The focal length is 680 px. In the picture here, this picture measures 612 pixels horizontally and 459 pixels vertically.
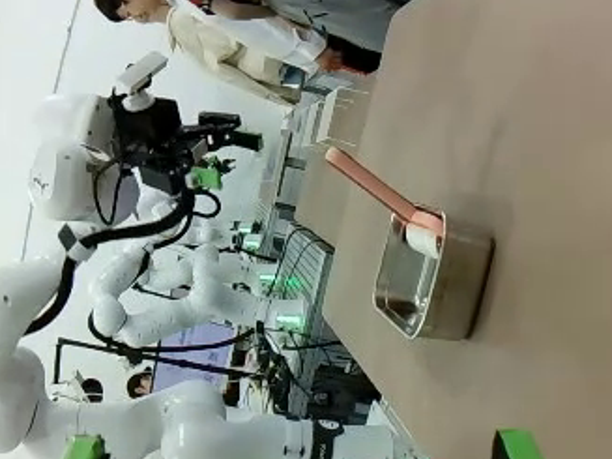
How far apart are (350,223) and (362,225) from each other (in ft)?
0.29

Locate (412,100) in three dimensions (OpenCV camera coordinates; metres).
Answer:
(0.161, -0.197, 1.006)

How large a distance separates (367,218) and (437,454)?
0.54m

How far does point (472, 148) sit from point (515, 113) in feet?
0.33

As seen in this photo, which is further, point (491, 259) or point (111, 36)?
point (111, 36)

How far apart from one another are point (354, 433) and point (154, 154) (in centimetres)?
60.6

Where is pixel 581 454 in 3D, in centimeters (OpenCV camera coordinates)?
(18.7, 15.1, 41.6)

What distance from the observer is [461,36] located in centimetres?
84.7

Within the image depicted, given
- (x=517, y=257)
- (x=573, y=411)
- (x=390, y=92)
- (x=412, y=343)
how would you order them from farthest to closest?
(x=390, y=92) > (x=412, y=343) > (x=517, y=257) > (x=573, y=411)

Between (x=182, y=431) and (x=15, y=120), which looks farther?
(x=15, y=120)

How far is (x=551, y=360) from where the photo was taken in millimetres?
485

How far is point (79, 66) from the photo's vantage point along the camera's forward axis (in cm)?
452.1

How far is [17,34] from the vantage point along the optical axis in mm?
4328

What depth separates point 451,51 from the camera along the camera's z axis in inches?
34.41

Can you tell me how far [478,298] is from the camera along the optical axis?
2.076ft

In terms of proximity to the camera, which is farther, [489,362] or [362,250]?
[362,250]

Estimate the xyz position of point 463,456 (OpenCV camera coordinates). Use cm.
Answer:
(14.4, 20.5, 58.2)

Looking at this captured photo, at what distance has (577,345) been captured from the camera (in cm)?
45.7

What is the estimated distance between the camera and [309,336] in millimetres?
2236

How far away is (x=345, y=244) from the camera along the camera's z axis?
48.98 inches

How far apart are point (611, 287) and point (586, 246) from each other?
0.162 feet

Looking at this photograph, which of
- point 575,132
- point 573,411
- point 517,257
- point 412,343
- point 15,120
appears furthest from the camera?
point 15,120

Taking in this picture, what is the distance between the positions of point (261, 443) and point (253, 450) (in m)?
0.02
